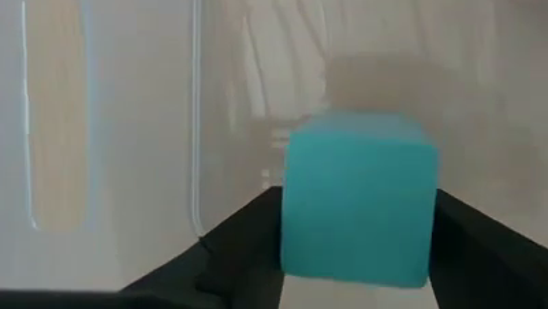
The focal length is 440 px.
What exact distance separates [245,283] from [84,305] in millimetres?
33

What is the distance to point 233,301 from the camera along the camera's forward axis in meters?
0.062

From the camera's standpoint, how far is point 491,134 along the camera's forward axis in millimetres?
143

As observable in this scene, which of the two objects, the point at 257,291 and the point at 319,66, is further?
the point at 319,66

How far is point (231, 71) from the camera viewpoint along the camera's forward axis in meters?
0.157

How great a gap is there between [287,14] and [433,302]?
0.111 metres

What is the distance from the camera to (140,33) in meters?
0.161

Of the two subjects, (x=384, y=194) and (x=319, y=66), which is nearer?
(x=384, y=194)

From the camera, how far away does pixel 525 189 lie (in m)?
0.143

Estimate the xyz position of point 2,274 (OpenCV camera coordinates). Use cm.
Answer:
(-10.5, 4.6, 18.3)

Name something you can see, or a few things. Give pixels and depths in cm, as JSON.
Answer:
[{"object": "teal block", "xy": [361, 200], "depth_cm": 8.5}]

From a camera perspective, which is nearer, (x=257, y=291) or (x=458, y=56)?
(x=257, y=291)

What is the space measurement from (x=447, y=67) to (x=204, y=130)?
0.288ft

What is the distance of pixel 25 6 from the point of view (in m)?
0.168

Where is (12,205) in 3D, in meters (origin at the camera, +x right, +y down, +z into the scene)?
(-0.099, 0.019, 0.179)

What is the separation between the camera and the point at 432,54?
0.144 meters

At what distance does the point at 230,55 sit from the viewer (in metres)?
0.156

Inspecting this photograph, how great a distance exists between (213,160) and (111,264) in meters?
0.057
